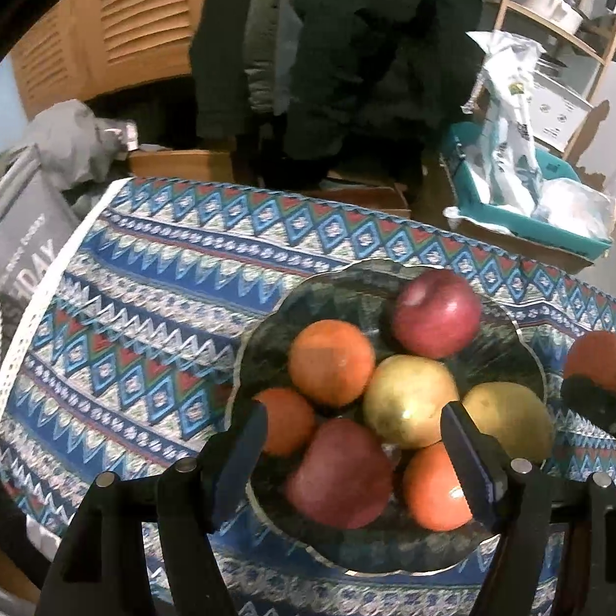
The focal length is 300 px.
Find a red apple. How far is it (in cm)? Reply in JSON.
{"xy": [437, 309], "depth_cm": 20.8}
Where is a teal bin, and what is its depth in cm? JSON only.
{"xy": [465, 133], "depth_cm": 46.5}
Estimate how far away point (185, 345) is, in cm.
24.3
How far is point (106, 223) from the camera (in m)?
0.259
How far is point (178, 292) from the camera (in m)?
0.259
